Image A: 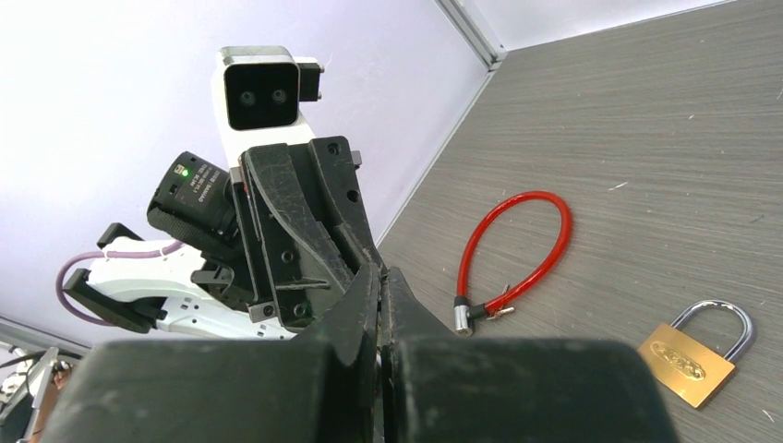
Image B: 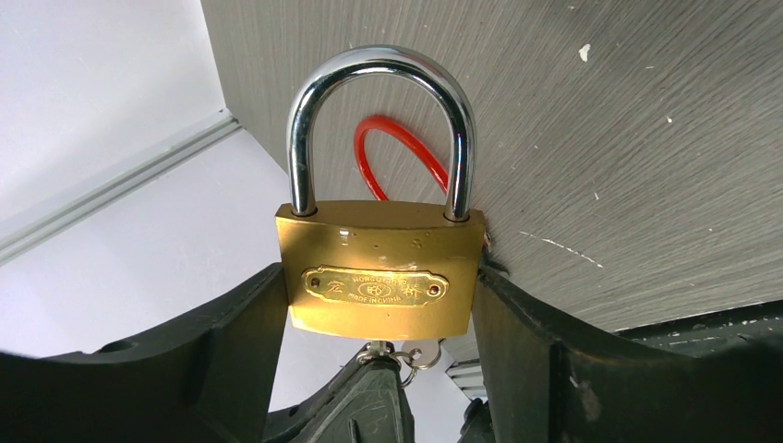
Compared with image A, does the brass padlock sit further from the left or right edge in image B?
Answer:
right
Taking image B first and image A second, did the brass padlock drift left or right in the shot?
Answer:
right
